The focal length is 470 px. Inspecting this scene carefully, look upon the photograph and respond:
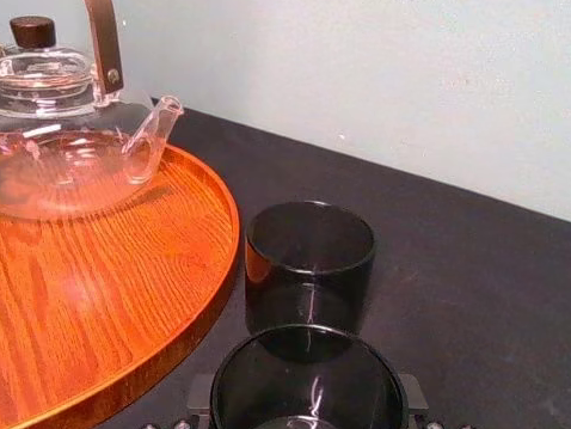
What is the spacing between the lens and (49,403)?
8.21 inches

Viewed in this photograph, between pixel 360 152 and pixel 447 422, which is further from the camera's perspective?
pixel 360 152

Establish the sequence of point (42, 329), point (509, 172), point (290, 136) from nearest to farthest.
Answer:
point (42, 329) → point (509, 172) → point (290, 136)

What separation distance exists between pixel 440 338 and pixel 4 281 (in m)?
0.259

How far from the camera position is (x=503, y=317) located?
0.278m

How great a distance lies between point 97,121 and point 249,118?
9.03 inches

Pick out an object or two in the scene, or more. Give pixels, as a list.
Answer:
- dark smoky glass [308, 415]

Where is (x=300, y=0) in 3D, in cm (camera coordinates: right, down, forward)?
(1.4, -19.3, 44.0)

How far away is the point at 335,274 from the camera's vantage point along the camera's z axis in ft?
0.713

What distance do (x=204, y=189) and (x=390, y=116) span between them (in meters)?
0.181

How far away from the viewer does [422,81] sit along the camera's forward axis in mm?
408

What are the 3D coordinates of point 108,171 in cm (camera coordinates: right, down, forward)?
(-12.1, -2.9, 32.3)

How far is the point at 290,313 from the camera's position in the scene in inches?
9.07

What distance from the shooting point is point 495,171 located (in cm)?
40.3

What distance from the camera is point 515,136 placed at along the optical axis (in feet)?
1.258

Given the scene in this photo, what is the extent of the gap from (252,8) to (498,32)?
0.229 m

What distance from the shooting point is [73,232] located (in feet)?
1.073

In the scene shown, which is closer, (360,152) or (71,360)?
(71,360)
